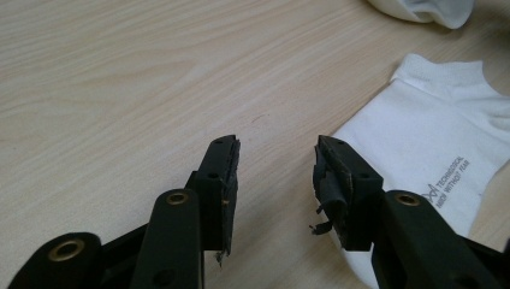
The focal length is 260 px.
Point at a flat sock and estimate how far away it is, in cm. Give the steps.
Location: (433, 145)
Edge pixels: (378, 94), (501, 166)
Apparent size = √((501 − 378)² + (166 − 94)²) = 143 px
True size ≈ 8.5 cm
Distance = focal length × true size / apparent size = 260 × 8.5 / 143 = 15.5 cm
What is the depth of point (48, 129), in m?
0.14
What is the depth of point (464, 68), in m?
0.18
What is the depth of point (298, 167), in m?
0.14
